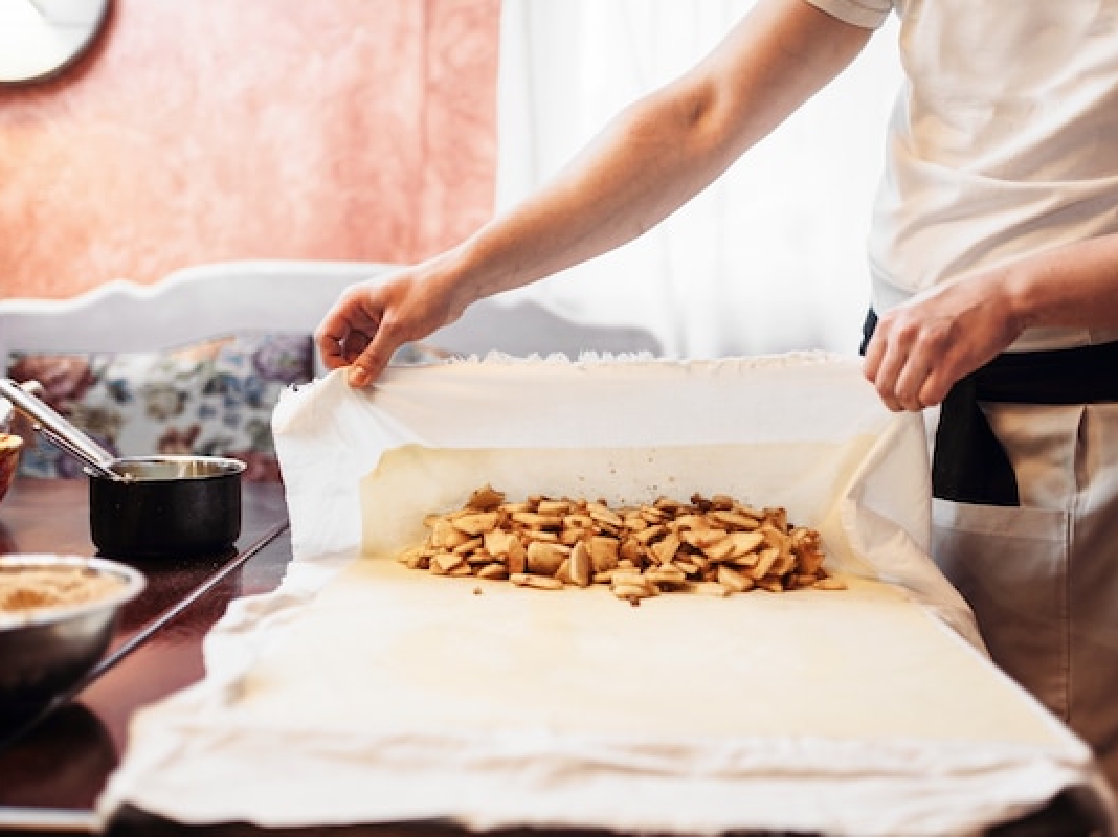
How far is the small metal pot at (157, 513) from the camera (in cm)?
119.1
